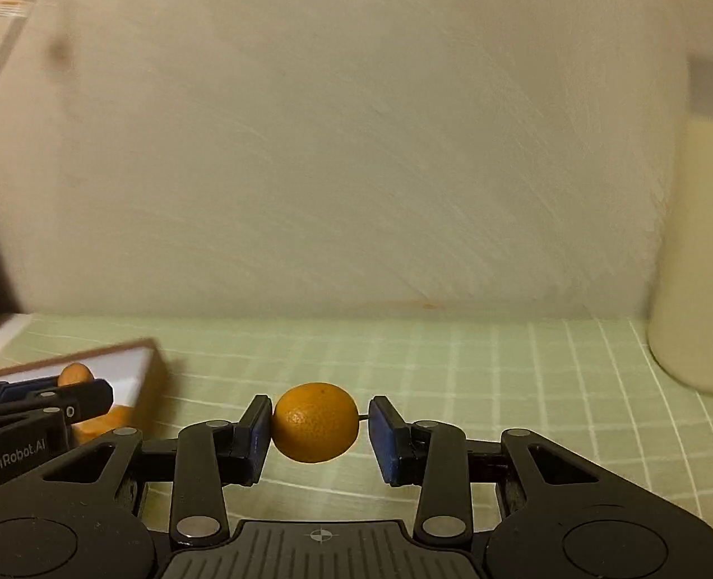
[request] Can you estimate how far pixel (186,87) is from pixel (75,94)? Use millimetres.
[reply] 182mm or so.
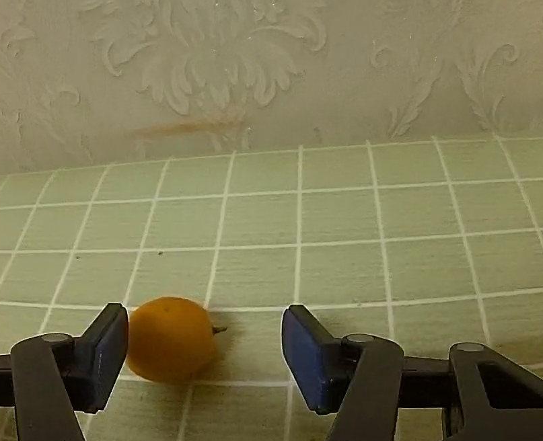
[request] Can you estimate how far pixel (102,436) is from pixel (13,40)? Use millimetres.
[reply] 229mm or so.
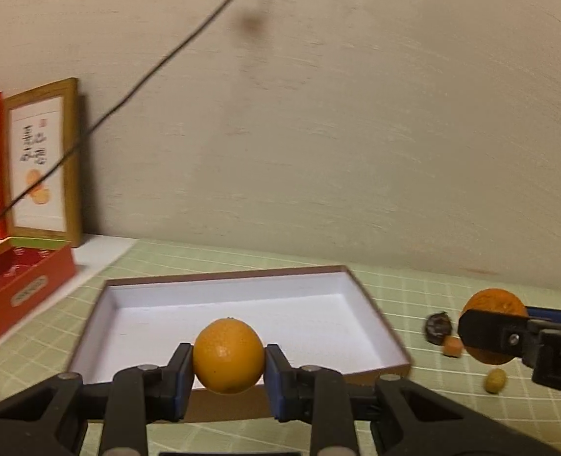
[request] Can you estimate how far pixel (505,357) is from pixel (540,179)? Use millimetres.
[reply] 495mm or so.
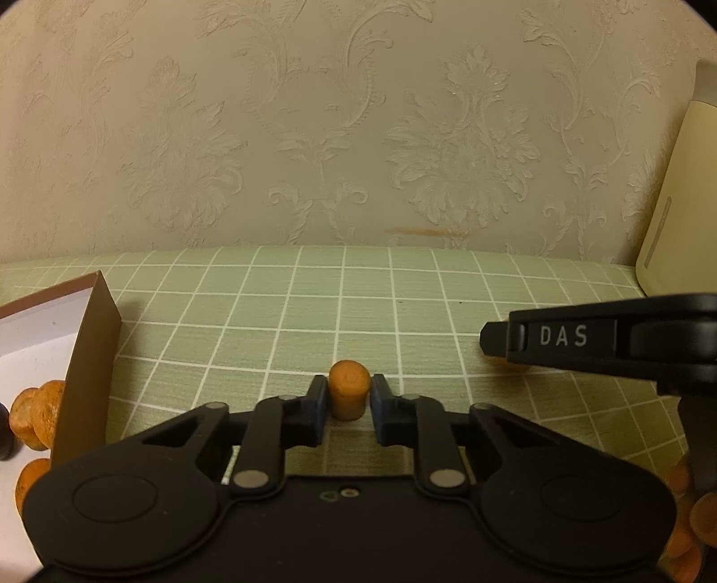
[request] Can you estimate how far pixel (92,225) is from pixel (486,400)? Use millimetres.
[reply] 418mm or so.
